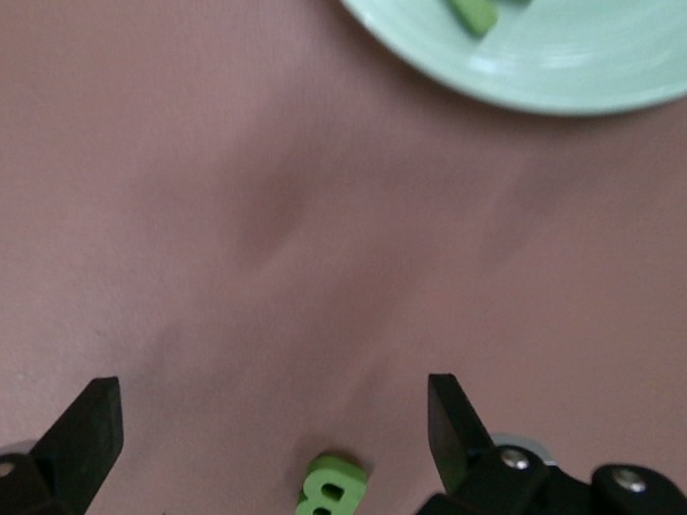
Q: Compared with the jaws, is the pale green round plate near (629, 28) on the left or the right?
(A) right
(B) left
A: (A) right
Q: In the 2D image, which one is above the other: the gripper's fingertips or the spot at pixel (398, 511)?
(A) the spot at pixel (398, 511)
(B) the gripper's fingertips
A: (B) the gripper's fingertips
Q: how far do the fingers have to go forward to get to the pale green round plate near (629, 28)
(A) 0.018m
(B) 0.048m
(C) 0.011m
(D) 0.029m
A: (D) 0.029m
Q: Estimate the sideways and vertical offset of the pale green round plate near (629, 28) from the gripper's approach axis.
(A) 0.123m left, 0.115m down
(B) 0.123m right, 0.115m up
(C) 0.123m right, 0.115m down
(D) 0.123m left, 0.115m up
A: (B) 0.123m right, 0.115m up
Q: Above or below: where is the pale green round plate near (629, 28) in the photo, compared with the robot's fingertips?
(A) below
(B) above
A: (B) above
